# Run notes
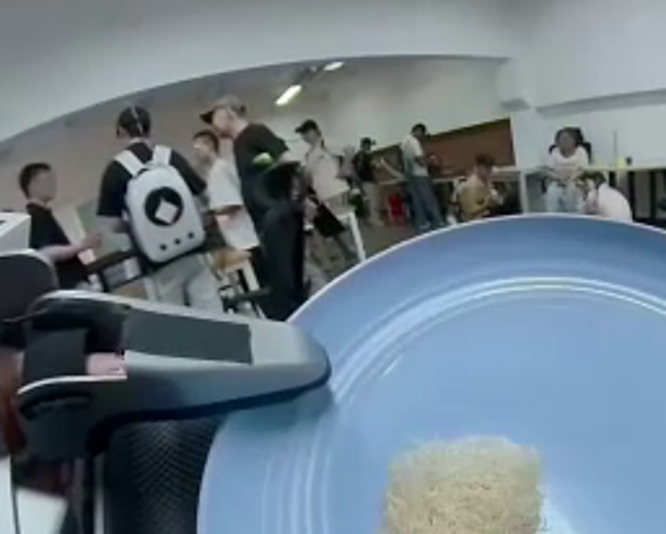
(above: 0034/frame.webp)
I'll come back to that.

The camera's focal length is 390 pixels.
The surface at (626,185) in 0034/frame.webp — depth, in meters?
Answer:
3.3 metres
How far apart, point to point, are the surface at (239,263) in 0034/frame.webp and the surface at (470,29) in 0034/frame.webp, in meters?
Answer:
3.7 metres
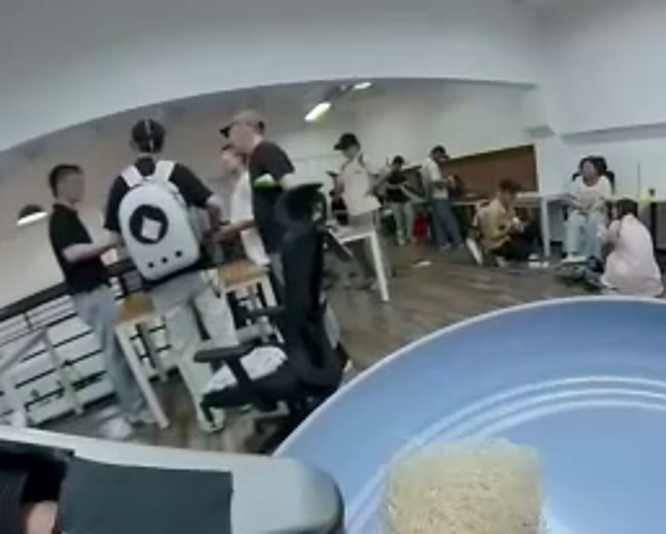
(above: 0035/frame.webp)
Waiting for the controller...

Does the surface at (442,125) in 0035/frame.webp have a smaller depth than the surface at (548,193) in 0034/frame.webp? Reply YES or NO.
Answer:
NO
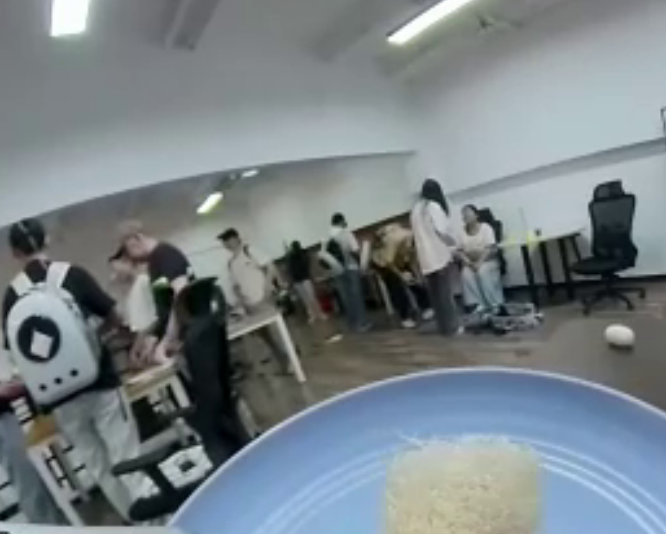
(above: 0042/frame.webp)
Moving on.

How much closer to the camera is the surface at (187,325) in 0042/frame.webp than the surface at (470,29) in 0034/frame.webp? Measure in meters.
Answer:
2.7 metres
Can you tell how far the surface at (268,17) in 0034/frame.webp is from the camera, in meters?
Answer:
3.3 metres
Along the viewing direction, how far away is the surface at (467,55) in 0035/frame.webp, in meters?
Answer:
3.9 metres
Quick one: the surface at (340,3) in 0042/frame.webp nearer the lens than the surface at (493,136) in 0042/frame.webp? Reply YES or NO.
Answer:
YES
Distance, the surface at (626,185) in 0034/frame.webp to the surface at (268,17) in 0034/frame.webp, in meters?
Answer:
3.7 metres
